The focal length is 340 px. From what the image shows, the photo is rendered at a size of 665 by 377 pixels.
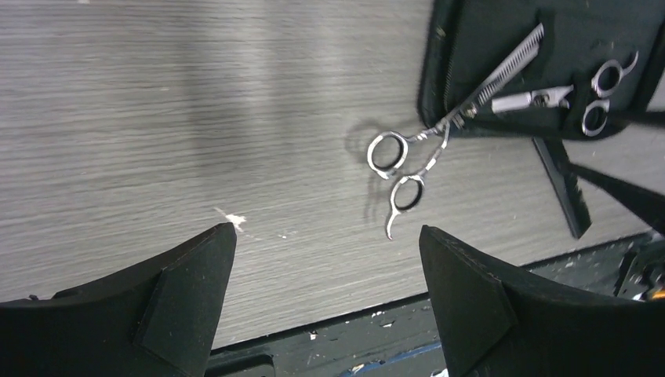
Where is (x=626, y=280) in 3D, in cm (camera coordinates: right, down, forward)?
(34.9, 10.8, 39.8)

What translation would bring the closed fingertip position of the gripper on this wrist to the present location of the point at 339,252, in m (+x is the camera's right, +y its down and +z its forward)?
(0.008, 0.027, 0.095)

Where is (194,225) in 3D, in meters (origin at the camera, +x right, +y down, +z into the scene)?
(-0.082, 0.021, 0.200)

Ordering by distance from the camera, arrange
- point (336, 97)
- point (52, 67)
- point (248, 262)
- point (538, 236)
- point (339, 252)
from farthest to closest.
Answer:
point (538, 236)
point (339, 252)
point (248, 262)
point (336, 97)
point (52, 67)

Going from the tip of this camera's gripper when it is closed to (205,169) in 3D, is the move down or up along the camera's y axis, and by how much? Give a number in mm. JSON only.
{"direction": "up", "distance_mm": 30}

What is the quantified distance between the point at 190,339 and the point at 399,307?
0.717 ft

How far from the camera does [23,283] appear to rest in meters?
0.179

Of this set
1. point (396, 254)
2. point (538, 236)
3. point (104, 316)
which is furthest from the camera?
point (538, 236)

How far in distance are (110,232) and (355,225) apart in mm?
149

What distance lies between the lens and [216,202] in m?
0.199

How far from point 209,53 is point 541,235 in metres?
0.323

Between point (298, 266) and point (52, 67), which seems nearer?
point (52, 67)

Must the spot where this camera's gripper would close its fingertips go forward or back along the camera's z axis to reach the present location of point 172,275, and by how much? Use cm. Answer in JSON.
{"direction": "back", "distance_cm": 5.7}

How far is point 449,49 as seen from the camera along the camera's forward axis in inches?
8.27

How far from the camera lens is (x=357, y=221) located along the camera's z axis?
0.240m

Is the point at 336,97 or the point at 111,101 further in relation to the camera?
the point at 336,97

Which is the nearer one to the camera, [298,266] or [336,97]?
[336,97]

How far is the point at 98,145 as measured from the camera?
167mm

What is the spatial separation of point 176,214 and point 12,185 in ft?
0.241

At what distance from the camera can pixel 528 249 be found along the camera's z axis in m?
0.323

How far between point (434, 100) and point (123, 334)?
20.8 centimetres

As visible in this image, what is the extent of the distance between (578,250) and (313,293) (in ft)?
0.965

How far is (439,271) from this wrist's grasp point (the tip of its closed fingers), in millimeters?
51

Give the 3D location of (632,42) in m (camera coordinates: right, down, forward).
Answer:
(0.231, -0.113, 0.259)

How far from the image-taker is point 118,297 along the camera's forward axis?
0.231ft

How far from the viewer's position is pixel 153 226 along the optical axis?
19.2 centimetres

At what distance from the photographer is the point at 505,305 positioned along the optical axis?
77 millimetres
